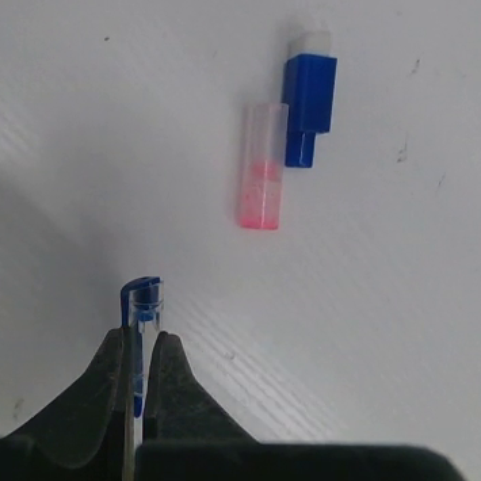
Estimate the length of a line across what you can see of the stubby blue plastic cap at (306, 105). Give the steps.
Physical span ≈ 4.1 cm
Edges: (301, 165), (313, 35)
Span in pixels = sqrt((313 - 301)^2 + (165 - 35)^2) = 131 px
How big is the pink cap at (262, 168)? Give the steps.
Physical span ≈ 3.9 cm
Edges: (258, 227), (267, 103)
Span in pixels = sqrt((267 - 258)^2 + (227 - 103)^2) = 124 px
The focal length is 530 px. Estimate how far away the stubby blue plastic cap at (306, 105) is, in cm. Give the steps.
Distance = focal length * physical span / span in pixels = 530 * 4.1 / 131 = 16.6 cm
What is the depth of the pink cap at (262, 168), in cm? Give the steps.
Distance = focal length * physical span / span in pixels = 530 * 3.9 / 124 = 16.7 cm
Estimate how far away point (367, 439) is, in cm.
19.9
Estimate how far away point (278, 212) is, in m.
0.17
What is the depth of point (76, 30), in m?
0.15
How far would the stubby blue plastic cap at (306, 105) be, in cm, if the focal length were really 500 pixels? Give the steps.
Distance = focal length * physical span / span in pixels = 500 * 4.1 / 131 = 15.6 cm
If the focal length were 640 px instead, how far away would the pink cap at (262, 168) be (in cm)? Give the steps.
Distance = focal length * physical span / span in pixels = 640 * 3.9 / 124 = 20.1 cm
